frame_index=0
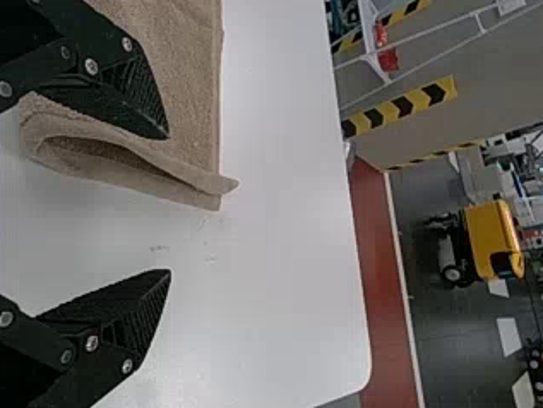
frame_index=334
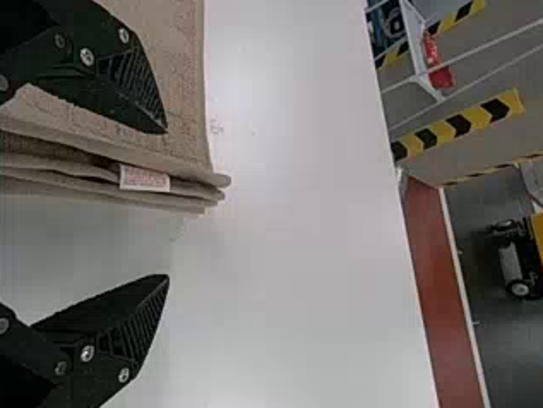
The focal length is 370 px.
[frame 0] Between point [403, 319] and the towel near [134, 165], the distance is 9.4ft.
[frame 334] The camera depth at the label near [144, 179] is 0.7ft.
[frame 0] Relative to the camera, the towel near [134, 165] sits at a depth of 0.9ft.
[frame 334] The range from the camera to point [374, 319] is 1.2ft.
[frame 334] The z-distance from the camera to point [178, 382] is 0.7ft.
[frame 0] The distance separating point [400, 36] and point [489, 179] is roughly 15.7ft.
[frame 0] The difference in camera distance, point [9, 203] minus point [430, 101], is -6.0ft.
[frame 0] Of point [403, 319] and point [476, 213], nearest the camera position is point [403, 319].
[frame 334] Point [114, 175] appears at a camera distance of 0.7ft.
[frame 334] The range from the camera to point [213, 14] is 1.1ft.
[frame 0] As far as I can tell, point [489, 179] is 19.7ft from the camera.
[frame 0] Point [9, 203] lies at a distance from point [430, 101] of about 7.2ft.
